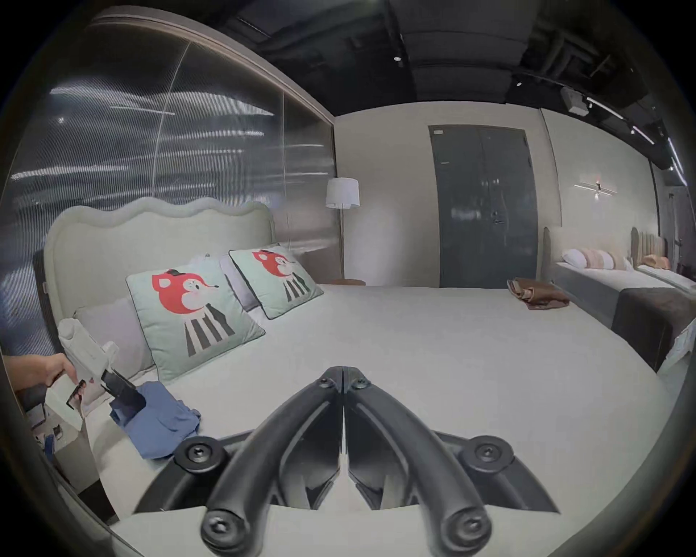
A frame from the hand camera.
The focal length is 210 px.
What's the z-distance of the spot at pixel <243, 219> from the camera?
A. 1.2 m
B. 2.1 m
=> A
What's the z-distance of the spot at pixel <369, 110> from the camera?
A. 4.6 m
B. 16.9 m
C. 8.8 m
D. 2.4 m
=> D
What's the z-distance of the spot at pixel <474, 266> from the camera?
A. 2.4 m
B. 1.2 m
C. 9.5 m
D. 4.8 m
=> A
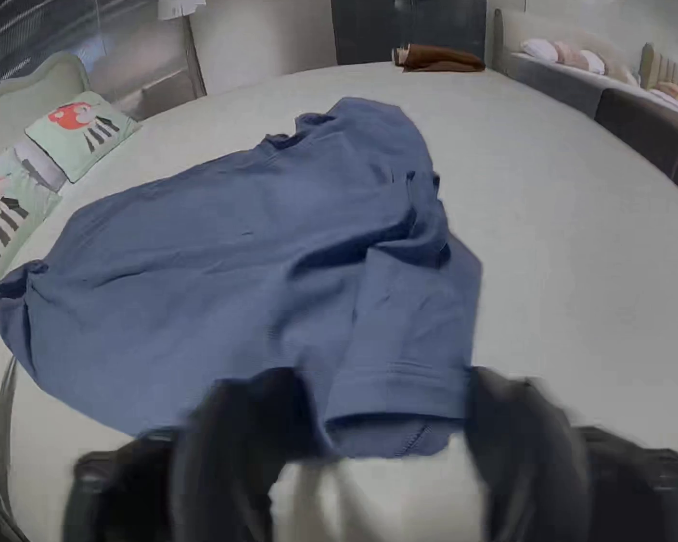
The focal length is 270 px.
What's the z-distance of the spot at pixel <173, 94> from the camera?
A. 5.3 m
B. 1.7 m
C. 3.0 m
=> B
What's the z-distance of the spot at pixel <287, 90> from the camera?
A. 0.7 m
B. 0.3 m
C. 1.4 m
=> A
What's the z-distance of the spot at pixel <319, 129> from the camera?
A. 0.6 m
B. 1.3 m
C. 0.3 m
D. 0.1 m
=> C
